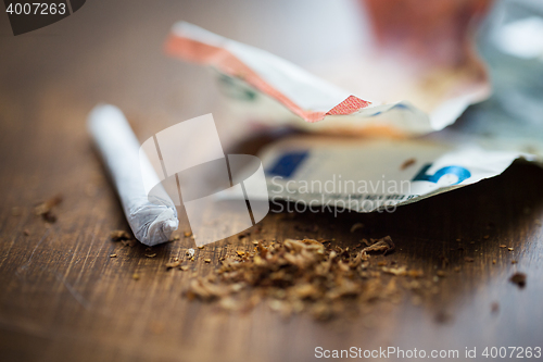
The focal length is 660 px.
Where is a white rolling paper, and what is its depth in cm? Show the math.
Pixel: (131, 176)
Edge pixels: (98, 105), (163, 241)
Apparent size = √((163 - 98)² + (241 - 105)²) = 151 px
Real size ≈ 4.2 cm
Distance from the camera = focal length · real size / apparent size = 660 · 4.2 / 151 = 18.4 cm
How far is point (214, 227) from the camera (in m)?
0.183
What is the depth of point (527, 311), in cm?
15.4
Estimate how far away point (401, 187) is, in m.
0.184
